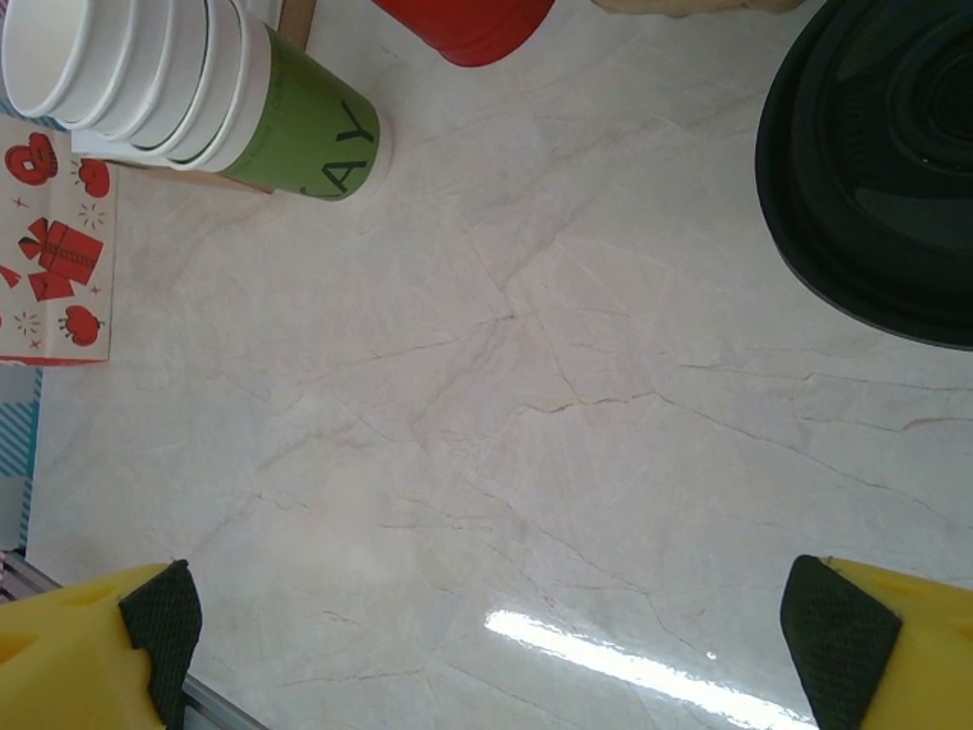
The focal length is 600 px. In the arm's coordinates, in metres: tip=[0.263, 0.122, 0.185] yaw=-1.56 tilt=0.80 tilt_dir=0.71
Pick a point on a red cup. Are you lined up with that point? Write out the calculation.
Red cup: at (475, 31)
Going straight down, the gripper lands at: (734, 496)
Error right in the picture ≈ -0.103 m
Error up in the picture ≈ 0.227 m
Picture right, in the arm's axes = (cos(yaw), sin(yaw)) = (cos(-1.56), sin(-1.56)) = (0.011, -1.000)
Picture up, in the arm's axes = (-sin(yaw), cos(yaw)) = (1.000, 0.011)
Move = error right × picture right + error up × picture up = -0.103 × (0.011, -1.000) + 0.227 × (1.000, 0.011) = (0.226, 0.105) m
Goal = tip + move = (0.263, 0.122) + (0.226, 0.105) = (0.489, 0.227) m
Distance to move = √(0.226² + 0.105²) = 0.249 m
Lined up (within 0.02 m)? 0.249 ≥ 0.02, so no
